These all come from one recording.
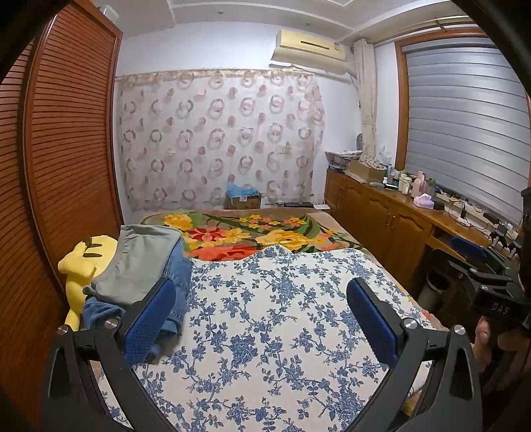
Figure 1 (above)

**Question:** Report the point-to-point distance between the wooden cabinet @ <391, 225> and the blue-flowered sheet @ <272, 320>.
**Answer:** roughly 1.48 m

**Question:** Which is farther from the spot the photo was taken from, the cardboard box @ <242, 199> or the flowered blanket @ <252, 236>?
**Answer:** The cardboard box is deeper.

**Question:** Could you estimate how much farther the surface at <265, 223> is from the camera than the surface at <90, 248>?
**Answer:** Around 0.84 m, I think.

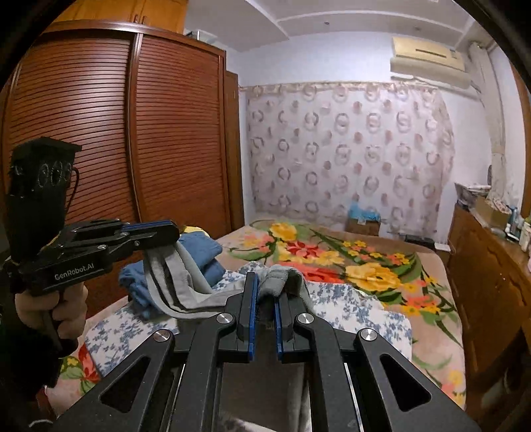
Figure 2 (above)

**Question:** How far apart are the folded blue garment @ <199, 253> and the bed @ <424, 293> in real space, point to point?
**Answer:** Looks like 1.04 m.

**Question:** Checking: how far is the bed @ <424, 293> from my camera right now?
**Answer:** That's 0.77 m.

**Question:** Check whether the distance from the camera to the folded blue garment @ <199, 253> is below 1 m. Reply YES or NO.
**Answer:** YES

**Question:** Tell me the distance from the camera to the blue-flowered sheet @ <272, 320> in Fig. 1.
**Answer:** 0.37 m, roughly.

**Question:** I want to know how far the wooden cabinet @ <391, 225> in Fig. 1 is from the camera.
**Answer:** Approximately 1.41 m.

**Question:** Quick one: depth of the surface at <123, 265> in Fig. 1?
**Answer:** I'd estimate 0.32 m.

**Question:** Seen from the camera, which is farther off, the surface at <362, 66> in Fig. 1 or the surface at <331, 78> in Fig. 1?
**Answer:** The more distant is the surface at <331, 78> in Fig. 1.

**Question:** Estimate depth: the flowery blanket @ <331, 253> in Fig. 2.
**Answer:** That's 1.22 m.

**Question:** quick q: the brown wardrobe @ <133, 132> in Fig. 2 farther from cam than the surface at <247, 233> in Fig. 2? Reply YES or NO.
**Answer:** NO

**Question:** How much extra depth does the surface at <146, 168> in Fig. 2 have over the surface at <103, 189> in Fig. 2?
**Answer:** 0.18 m, approximately.

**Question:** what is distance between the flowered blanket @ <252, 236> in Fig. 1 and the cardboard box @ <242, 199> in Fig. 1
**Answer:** They're about 0.82 m apart.

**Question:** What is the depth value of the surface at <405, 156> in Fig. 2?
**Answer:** Looks like 1.56 m.

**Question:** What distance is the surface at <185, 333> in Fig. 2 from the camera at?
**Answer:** Somewhere near 0.07 m.

